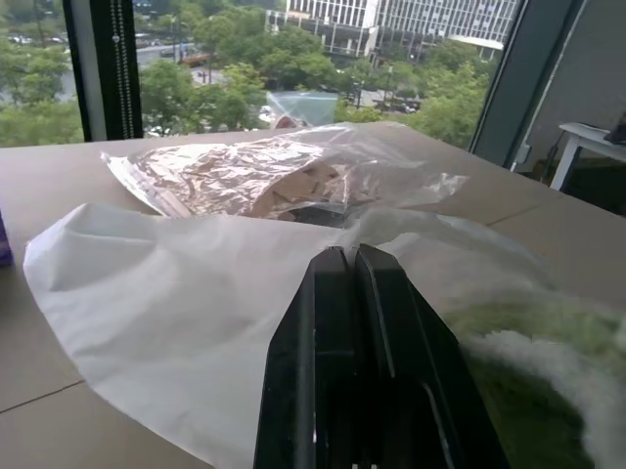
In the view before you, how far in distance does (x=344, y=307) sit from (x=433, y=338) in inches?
0.62

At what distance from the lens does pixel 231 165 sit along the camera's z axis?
1.311 ft

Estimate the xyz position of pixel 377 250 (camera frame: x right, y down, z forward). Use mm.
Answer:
(14, 3, 90)

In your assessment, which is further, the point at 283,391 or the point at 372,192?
the point at 372,192

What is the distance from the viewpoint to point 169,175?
15.20 inches

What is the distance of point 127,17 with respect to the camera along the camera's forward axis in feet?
3.363

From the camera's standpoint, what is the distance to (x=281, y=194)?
36.8 cm

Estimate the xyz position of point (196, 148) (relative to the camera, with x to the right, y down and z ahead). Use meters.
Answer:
(-0.134, -0.102, 0.438)

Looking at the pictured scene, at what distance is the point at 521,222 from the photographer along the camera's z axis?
1.585ft

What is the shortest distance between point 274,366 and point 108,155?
1.541ft

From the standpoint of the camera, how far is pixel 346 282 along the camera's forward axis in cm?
7.5

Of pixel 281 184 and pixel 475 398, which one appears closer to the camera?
pixel 475 398

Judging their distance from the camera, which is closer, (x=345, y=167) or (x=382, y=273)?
(x=382, y=273)

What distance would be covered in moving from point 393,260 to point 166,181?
1.132ft

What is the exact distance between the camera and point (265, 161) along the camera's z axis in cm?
41.0

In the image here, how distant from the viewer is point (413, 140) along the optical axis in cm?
76.7

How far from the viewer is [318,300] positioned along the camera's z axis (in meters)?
0.070

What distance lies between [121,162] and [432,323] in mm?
441

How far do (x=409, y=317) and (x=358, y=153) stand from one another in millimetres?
425

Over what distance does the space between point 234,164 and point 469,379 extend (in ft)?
1.211

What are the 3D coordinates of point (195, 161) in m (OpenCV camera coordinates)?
(-0.125, -0.080, 0.404)
